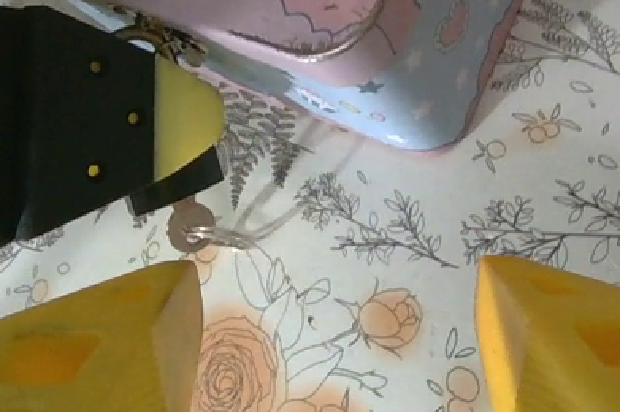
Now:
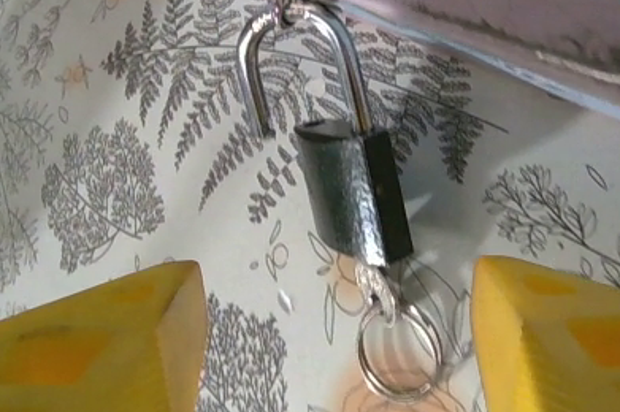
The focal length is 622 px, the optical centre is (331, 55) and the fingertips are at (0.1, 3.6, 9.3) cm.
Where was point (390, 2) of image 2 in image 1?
[218, 29]
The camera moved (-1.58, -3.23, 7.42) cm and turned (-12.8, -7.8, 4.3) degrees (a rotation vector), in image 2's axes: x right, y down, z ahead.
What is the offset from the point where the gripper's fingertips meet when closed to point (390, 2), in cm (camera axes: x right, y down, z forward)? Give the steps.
Match in image 1: (218, 29)
Lens distortion: small
With the camera's turn undone = (218, 29) rotated by (12.8, 7.8, -4.3) degrees = (295, -107)
Parallax in y = -107 − 2 = -109 px
Pixels from centre = -107 − 55 = -162 px
Depth = (focal length × move down − pixels from centre × move ahead) ÷ parallax = (622 × (-3.23) − (-162) × 7.42) ÷ (-109) = (-2009.06 − (-1202.04)) ÷ (-109) = -807.02 ÷ (-109) = 7.4 cm
Right of the camera = (x − centre x) × depth ÷ focal length = (390 − 331) × 7.4 ÷ 622 = 0.7 cm
Down from the camera = (y − centre y) × depth ÷ focal length = (2 − 55) × 7.4 ÷ 622 = -0.6 cm
From the fingertips = (right, down, depth) − fingertips = (0.7, -0.6, 7.4) − (0.1, 3.6, 9.3) = (0.6, -4.2, -1.9) cm
Would closing now pinch that exact spot? no
